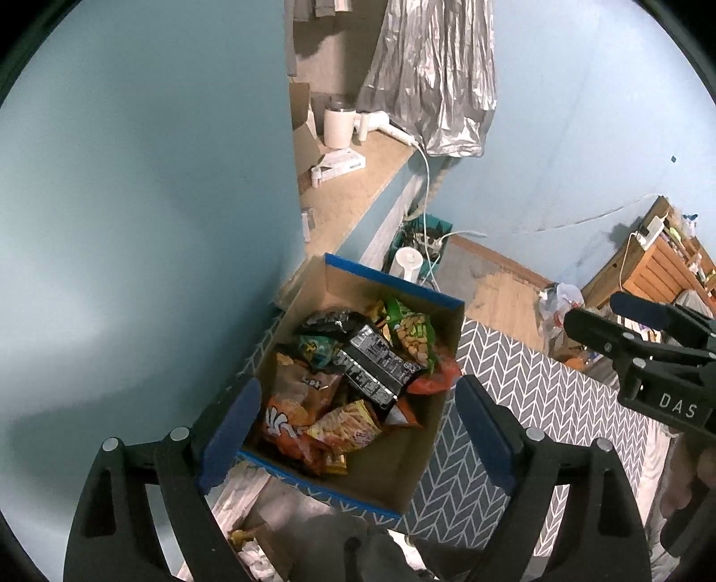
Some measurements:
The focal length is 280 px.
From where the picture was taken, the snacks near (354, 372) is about thirty-two centimetres away.
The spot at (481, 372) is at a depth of forty-three centimetres.
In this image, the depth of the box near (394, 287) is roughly forty-one centimetres.
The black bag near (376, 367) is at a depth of thirty-one centimetres.
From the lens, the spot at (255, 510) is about seventy-seven centimetres away.
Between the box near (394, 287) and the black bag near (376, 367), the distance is fourteen centimetres.
